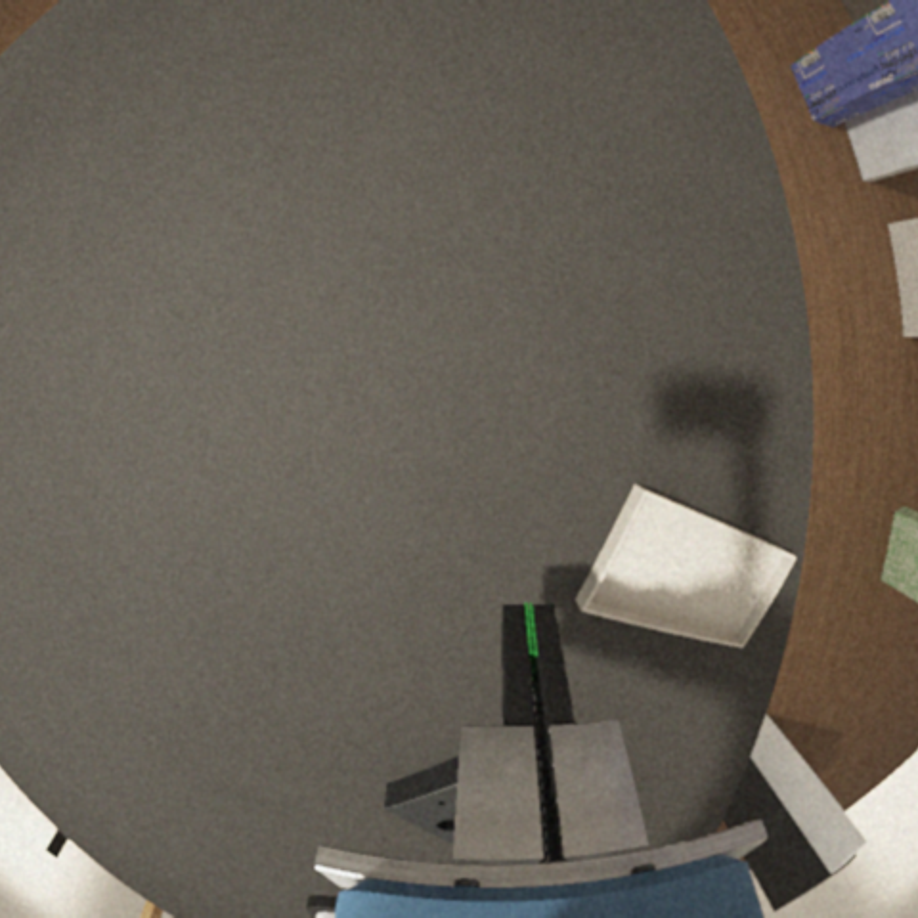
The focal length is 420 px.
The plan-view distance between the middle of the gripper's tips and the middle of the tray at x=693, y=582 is 9.1 centimeters.
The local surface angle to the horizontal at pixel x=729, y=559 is 0 deg.
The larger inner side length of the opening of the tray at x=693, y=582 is 10.7 centimeters.
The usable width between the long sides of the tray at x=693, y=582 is 5.5 centimeters.
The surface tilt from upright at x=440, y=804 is 90 deg.
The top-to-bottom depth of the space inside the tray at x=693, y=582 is 0.8 centimeters.
